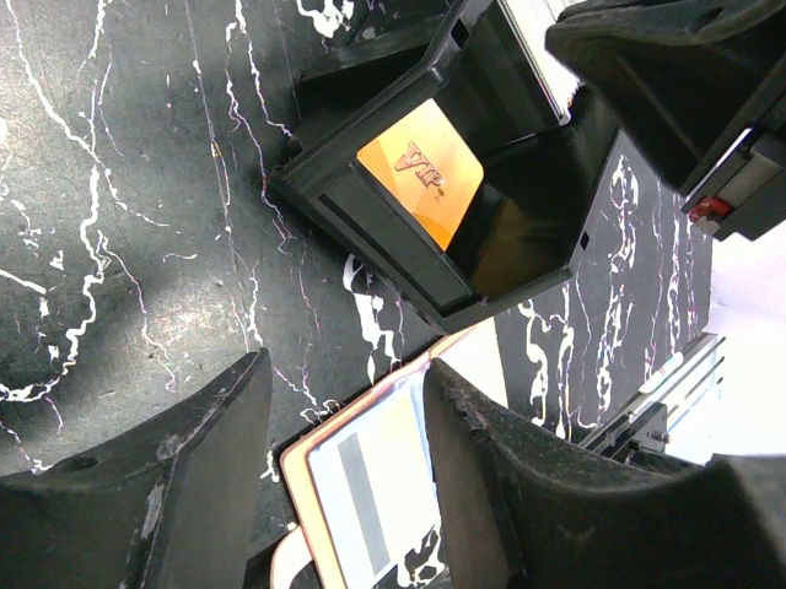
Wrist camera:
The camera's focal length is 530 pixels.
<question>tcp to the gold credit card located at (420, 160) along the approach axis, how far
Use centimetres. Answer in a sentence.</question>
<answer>To be level with the gold credit card located at (420, 160), the gripper must still advance 11.4 centimetres.</answer>
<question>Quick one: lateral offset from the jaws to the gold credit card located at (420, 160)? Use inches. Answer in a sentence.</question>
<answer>The side-to-side move that centers the gripper on the gold credit card located at (420, 160) is 1.3 inches right.</answer>
